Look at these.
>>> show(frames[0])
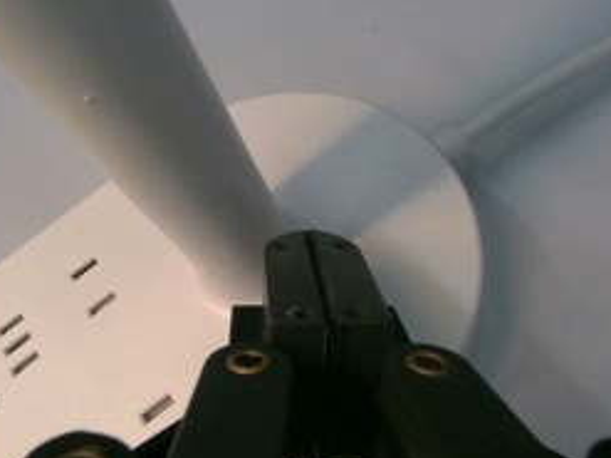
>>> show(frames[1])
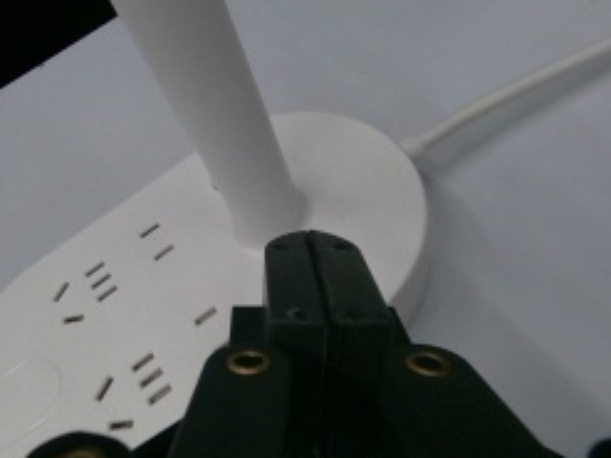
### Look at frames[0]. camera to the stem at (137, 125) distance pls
0.071 m or so.

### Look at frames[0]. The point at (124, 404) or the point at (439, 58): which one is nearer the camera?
The point at (124, 404).

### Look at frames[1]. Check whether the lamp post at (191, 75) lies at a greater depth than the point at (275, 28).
no

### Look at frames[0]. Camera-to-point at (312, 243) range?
It's about 0.094 m away.

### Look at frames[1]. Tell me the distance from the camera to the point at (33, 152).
Looks like 0.282 m.

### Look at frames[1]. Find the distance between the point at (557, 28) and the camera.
That's 0.248 m.

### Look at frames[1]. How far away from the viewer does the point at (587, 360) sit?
Roughly 0.170 m.

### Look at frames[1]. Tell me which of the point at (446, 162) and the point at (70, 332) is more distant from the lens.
The point at (446, 162), by depth.

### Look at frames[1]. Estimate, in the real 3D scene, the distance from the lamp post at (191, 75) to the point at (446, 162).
About 0.130 m, straight-line.

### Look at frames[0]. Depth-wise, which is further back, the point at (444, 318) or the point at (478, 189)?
The point at (478, 189) is further.

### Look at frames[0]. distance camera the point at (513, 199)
The camera is 0.155 m from the point at (513, 199).

